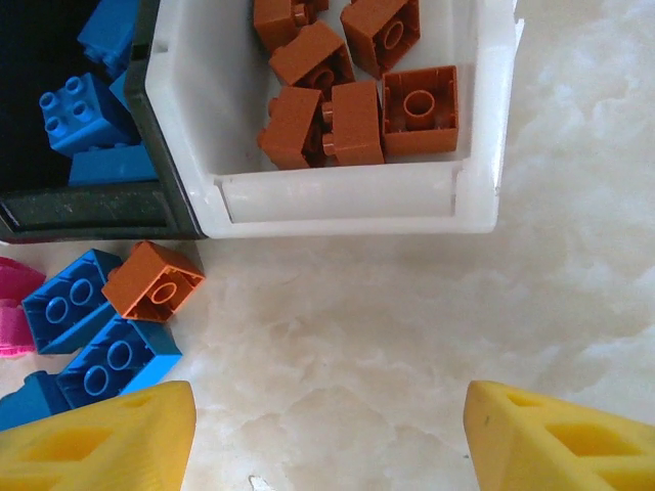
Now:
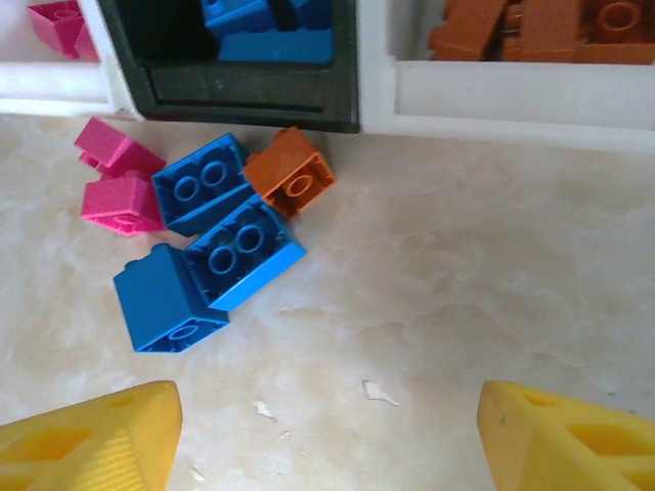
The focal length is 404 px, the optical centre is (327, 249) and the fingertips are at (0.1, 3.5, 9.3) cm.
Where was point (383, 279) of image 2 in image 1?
[257, 371]
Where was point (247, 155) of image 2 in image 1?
[109, 271]
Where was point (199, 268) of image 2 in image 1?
[75, 391]
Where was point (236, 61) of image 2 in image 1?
[83, 183]
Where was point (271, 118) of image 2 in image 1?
[125, 233]
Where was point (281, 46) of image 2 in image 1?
[127, 161]
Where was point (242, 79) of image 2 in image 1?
[88, 201]
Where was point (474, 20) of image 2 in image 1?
[292, 121]
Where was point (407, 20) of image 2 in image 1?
[236, 125]
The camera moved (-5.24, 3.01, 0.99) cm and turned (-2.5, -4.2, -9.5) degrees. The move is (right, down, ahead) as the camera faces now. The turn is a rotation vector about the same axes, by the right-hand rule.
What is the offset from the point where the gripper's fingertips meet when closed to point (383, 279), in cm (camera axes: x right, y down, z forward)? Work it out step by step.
Match in image 1: (257, 371)
Lens distortion: small
Corrected for the turn = (257, 371) rotated by (2.5, 4.2, 9.5) degrees = (270, 340)
Parallax in x = 270 - 383 = -113 px
Pixels from centre = 270 - 327 = -57 px
Depth = (focal length · move right - pixels from centre · move ahead) / parallax = (404 · (-5.24) - (-57) · 0.99) / (-113) = (-2116.96 - (-56.43)) / (-113) = -2060.53 / (-113) = 18.2 cm
Right of the camera = (x - centre x) · depth / focal length = (383 - 327) · 18.2 / 404 = 2.5 cm
Down from the camera = (y - centre y) · depth / focal length = (279 - 249) · 18.2 / 404 = 1.4 cm
From the fingertips = (right, down, depth) - fingertips = (2.5, 1.4, 18.2) - (0.1, 3.5, 9.3) = (2.4, -2.1, 8.9) cm
Between the fingers? no
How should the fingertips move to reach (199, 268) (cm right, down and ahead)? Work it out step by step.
Match in image 1: (75, 391)
Lens distortion: small
Corrected for the turn = (75, 391) rotated by (2.5, 4.2, 9.5) degrees = (100, 327)
Parallax in x = 100 - 199 = -99 px
Pixels from centre = 100 - 327 = -227 px
Depth = (focal length · move right - pixels from centre · move ahead) / parallax = (404 · (-5.24) - (-227) · 0.99) / (-99) = (-2116.96 - (-224.73)) / (-99) = -1892.23 / (-99) = 19.1 cm
Right of the camera = (x - centre x) · depth / focal length = (199 - 327) · 19.1 / 404 = -6.1 cm
Down from the camera = (y - centre y) · depth / focal length = (268 - 249) · 19.1 / 404 = 0.9 cm
From the fingertips = (right, down, depth) - fingertips = (-6.1, 0.9, 19.1) - (0.1, 3.5, 9.3) = (-6.2, -2.6, 9.8) cm
Between the fingers? no
